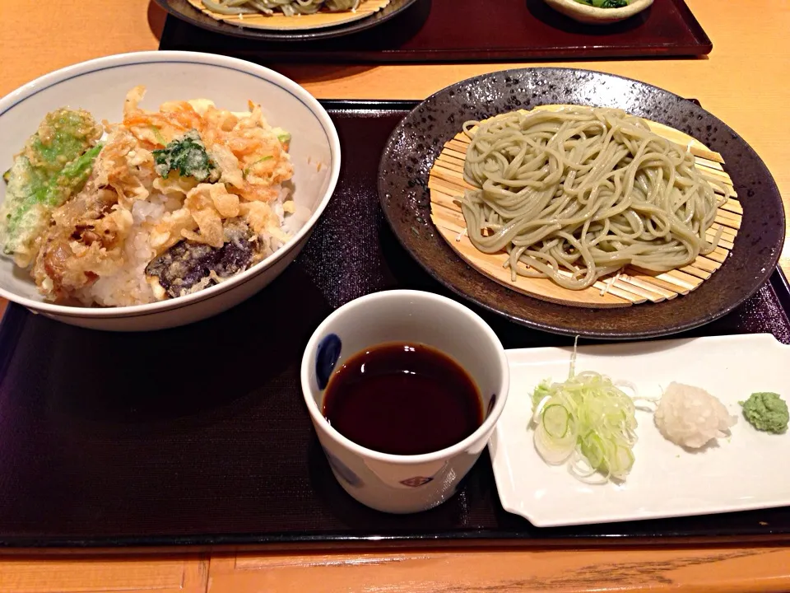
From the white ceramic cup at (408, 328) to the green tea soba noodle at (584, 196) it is 18.1 centimetres.
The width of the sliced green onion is 5.0 centimetres.
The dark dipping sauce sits 28.9 centimetres from the camera.
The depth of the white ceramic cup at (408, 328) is 29.3 centimetres.
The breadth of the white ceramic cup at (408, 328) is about 8.9 centimetres.
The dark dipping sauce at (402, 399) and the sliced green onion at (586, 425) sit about 8.2 centimetres from each other.
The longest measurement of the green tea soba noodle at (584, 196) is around 15.7 centimetres.
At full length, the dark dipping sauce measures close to 6.6 centimetres.
